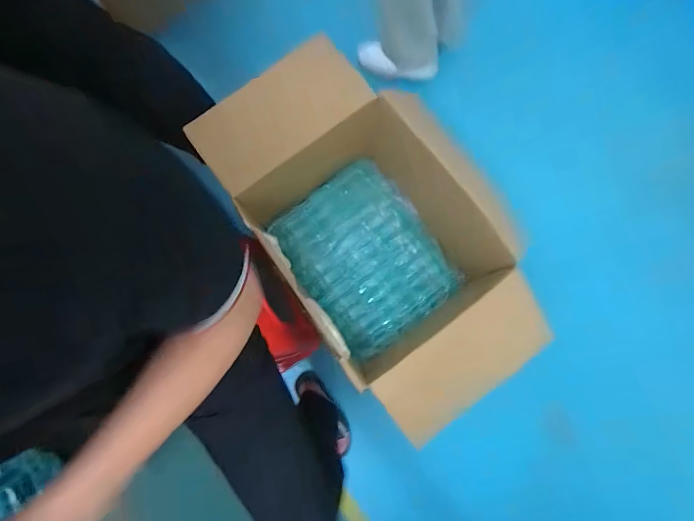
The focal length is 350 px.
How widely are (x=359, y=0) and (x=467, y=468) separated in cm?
187.5

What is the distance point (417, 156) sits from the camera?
0.957m

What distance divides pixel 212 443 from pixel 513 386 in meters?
1.488

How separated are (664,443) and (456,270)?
3.417ft

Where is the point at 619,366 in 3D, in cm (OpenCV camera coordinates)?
(114.8, 44.7, 149.6)

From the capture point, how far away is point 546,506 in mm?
1262

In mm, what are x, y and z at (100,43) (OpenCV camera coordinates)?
(-466, -409, 670)

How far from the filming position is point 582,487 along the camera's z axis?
49.90 inches

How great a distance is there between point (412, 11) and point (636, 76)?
102.8cm

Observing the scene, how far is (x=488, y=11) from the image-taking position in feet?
4.462

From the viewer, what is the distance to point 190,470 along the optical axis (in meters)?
1.623

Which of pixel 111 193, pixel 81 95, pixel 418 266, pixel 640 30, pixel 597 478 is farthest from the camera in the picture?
pixel 640 30

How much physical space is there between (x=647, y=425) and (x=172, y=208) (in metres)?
1.797

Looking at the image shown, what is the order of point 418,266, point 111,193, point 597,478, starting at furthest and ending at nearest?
point 597,478 → point 418,266 → point 111,193

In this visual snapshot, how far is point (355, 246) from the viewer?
3.319 ft

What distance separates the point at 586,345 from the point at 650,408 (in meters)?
0.325

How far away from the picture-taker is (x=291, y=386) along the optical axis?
40.29 inches

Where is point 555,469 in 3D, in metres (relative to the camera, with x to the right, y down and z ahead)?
(0.795, 0.795, 1.350)

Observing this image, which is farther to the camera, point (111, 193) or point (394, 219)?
point (394, 219)

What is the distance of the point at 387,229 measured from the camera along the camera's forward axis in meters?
1.019

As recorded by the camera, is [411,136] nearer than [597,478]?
Yes

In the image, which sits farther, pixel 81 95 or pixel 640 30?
pixel 640 30

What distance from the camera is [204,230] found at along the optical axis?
0.991m
